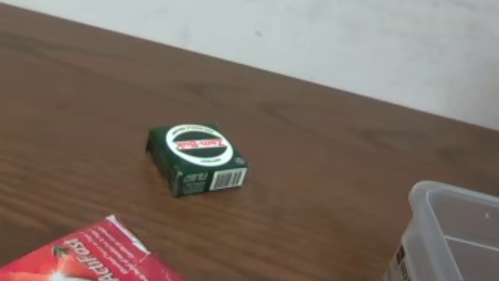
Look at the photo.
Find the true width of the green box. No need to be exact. Maybe 7 cm.
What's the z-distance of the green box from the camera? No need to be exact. 38 cm or so.
